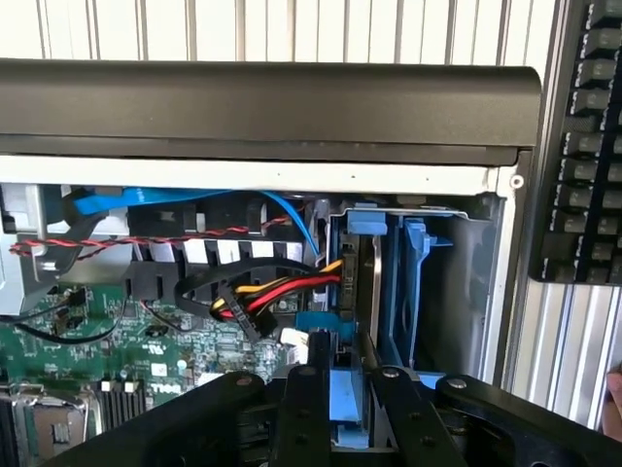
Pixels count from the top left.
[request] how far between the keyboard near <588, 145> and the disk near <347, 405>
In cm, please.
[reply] 24 cm
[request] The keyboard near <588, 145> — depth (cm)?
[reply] 27 cm
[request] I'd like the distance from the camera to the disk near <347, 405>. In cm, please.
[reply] 18 cm
